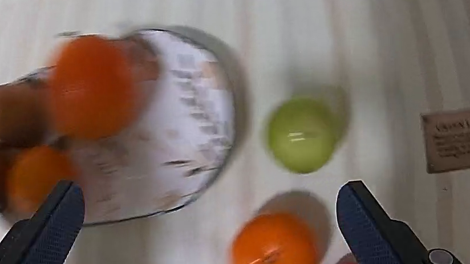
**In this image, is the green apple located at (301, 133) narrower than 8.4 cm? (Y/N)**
Y

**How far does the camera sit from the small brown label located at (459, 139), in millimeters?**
~230 mm

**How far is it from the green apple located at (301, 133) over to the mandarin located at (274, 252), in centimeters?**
~7.9 cm

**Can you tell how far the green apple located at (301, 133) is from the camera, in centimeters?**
~22.1 cm

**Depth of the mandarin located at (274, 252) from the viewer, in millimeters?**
~206 mm

